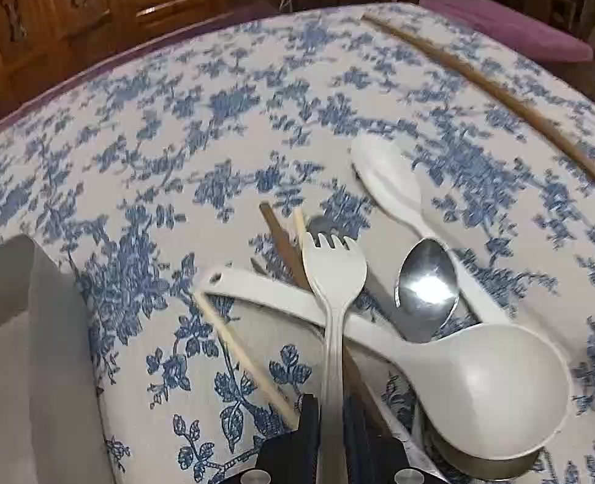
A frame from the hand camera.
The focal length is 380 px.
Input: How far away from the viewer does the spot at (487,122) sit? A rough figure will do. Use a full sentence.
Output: The range from the camera to the spot at (487,122) is 11 in.
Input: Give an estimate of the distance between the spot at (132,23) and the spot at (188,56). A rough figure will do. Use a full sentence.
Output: The Euclidean distance from the spot at (132,23) to the spot at (188,56) measures 29 in.
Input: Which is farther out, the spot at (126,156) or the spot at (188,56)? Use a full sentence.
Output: Comparing the spot at (126,156) with the spot at (188,56), the object at greater depth is the spot at (188,56).
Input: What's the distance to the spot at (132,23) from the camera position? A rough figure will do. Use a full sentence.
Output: The spot at (132,23) appears at a camera distance of 36 in.
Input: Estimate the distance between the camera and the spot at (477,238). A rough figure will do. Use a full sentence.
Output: The spot at (477,238) sits 8 in from the camera.
